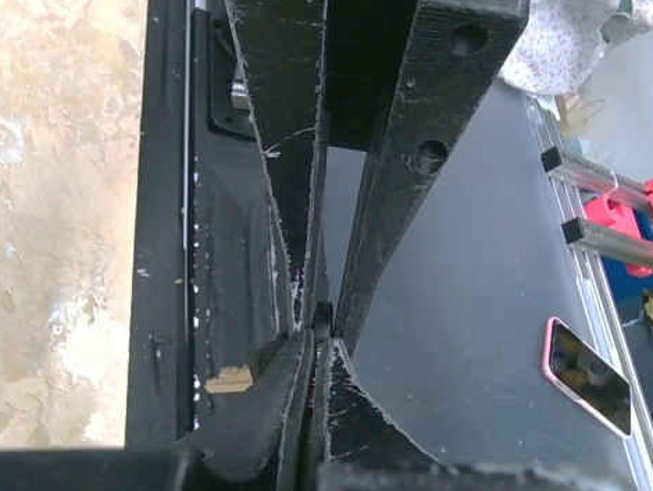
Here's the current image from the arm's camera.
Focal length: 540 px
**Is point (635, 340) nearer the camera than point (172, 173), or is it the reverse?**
point (172, 173)

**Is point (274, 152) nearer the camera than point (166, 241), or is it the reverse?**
point (274, 152)

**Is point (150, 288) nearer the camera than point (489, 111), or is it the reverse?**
point (150, 288)

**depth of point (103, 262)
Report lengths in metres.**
0.350m

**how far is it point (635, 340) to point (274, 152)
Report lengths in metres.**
0.793m

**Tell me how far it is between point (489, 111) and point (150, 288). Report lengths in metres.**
0.537m

